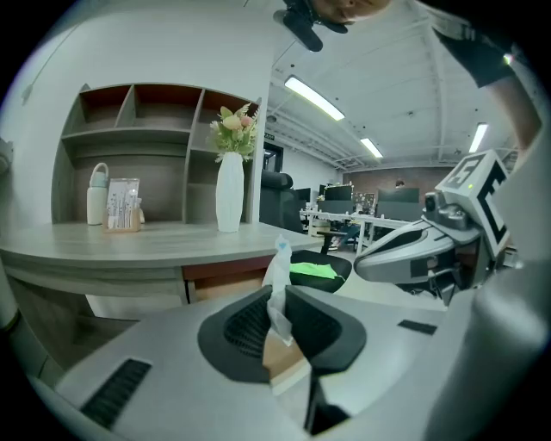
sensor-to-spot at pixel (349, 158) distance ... 360.4 centimetres.
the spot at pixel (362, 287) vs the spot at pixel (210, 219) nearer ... The spot at pixel (210, 219).
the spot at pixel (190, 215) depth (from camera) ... 50.9 centimetres.
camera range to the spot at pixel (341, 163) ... 414.5 centimetres.
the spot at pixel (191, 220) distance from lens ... 48.1 centimetres.
